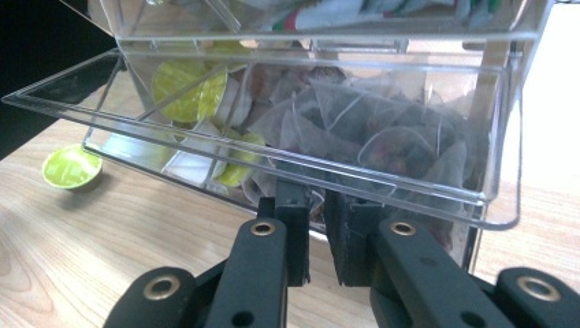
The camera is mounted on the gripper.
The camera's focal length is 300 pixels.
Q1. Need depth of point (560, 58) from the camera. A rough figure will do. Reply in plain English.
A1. In camera coordinates, point (560, 58) has a depth of 29 cm.

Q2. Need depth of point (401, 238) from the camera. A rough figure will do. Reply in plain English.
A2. In camera coordinates, point (401, 238) has a depth of 7 cm.

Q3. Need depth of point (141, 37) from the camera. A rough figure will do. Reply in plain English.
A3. In camera coordinates, point (141, 37) has a depth of 21 cm.

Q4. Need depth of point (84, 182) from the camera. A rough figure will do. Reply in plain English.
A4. In camera coordinates, point (84, 182) has a depth of 29 cm.

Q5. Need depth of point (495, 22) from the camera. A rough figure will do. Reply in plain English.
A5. In camera coordinates, point (495, 22) has a depth of 10 cm.

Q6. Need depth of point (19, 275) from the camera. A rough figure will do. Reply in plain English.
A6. In camera coordinates, point (19, 275) has a depth of 25 cm.

